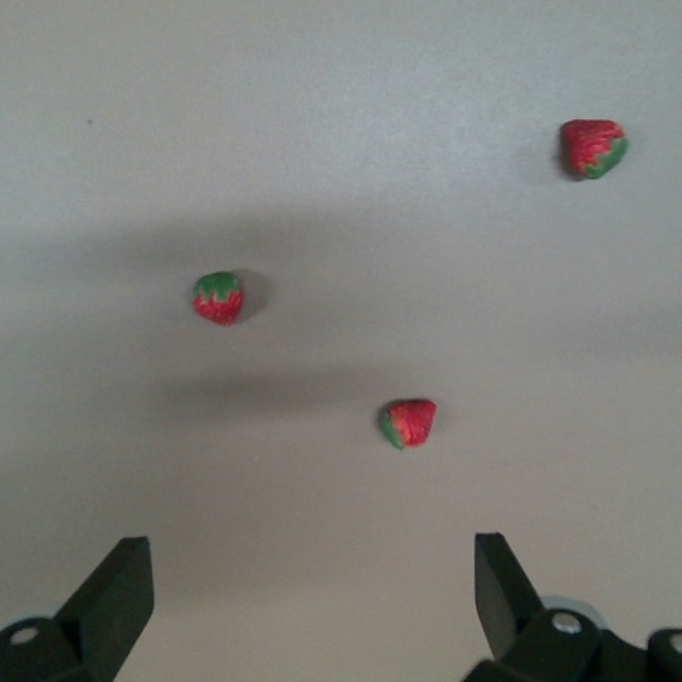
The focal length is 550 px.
Query: What's the forward offset of the small red strawberry at (405, 418) from the fingertips along the tool axis? In millimetres, please.
Result: 205 millimeters
Query: Sideways move to line up with the small red strawberry at (405, 418), please. In millimetres, please.
Result: 50 millimeters to the right
